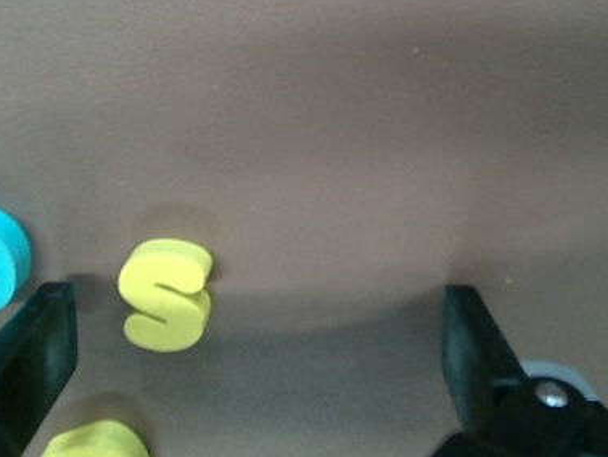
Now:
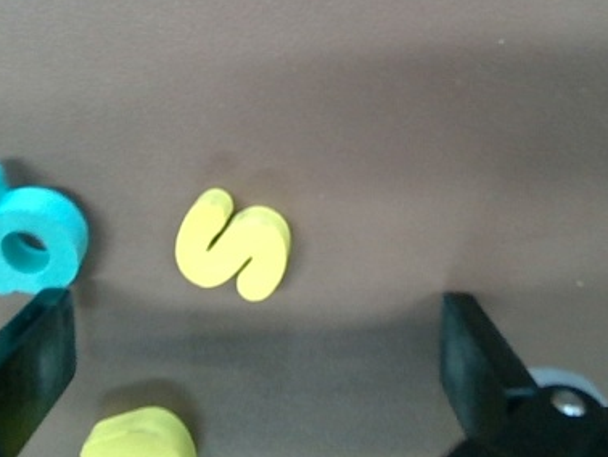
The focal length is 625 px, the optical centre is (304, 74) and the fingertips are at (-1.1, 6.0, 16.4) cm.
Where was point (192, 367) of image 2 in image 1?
[142, 380]
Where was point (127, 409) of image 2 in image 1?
[80, 423]
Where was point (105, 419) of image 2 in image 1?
[59, 433]
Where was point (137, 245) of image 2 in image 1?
[86, 256]
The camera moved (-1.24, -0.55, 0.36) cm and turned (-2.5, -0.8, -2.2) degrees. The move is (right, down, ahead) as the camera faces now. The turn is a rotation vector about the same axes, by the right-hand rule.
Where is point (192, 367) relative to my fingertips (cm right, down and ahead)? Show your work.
Same point in image 1: (142, 380)
Lens distortion: small
Without the rotation = (142, 380) rotated by (2.5, 0.8, 2.2) degrees = (144, 340)
Disparity in x = 144 - 192 = -48 px
Pixels from centre = 144 - 304 = -160 px
Depth = (focal length * move right - pixels from centre * move ahead) / disparity = (625 * (-1.24) - (-160) * 0.36) / (-48) = (-775 - (-57.6)) / (-48) = -717.4 / (-48) = 14.9 cm
Right of the camera = (x - centre x) * depth / focal length = (192 - 304) * 14.9 / 625 = -2.7 cm
Down from the camera = (y - centre y) * depth / focal length = (367 - 74) * 14.9 / 625 = 7.0 cm
Offset = (right, down, depth) - fingertips = (-2.7, 7.0, 14.9) - (-1.1, 6.0, 16.4) = (-1.6, 1.0, -1.5) cm
Is that point where the fingertips would close? yes
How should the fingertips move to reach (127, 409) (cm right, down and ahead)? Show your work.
Same point in image 1: (80, 423)
Lens distortion: small
Without the rotation = (80, 423) rotated by (2.5, 0.8, 2.2) degrees = (82, 378)
Disparity in x = 82 - 127 = -45 px
Pixels from centre = 82 - 304 = -222 px
Depth = (focal length * move right - pixels from centre * move ahead) / disparity = (625 * (-1.24) - (-222) * 0.36) / (-45) = (-775 - (-79.92)) / (-45) = -695.08 / (-45) = 15.4 cm
Right of the camera = (x - centre x) * depth / focal length = (127 - 304) * 15.4 / 625 = -4.4 cm
Down from the camera = (y - centre y) * depth / focal length = (409 - 74) * 15.4 / 625 = 8.3 cm
Offset = (right, down, depth) - fingertips = (-4.4, 8.3, 15.4) - (-1.1, 6.0, 16.4) = (-3.3, 2.3, -1.0) cm
Is that point where the fingertips would close? no
